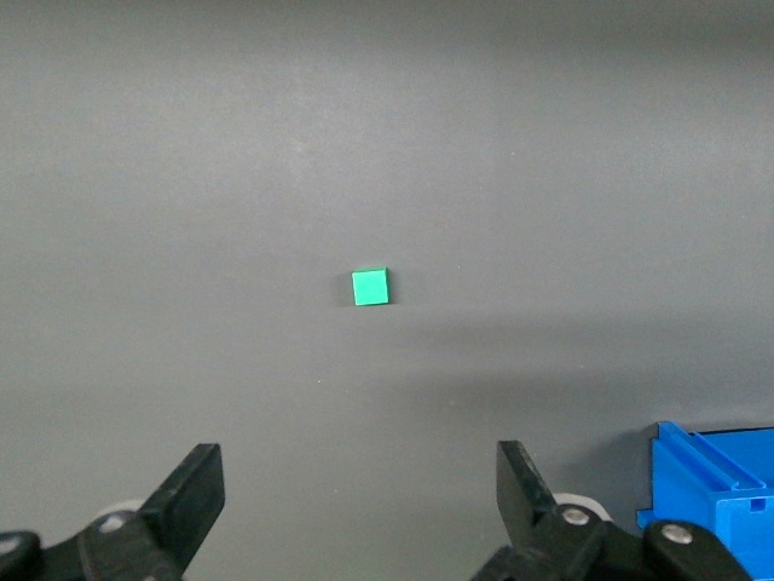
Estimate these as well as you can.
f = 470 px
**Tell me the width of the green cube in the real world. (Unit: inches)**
1.5 inches

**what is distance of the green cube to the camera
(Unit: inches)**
20.1 inches

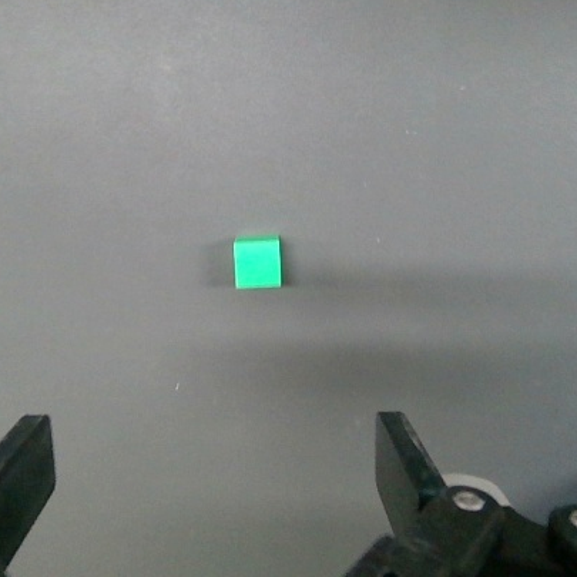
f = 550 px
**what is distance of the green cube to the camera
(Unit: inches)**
16.9 inches

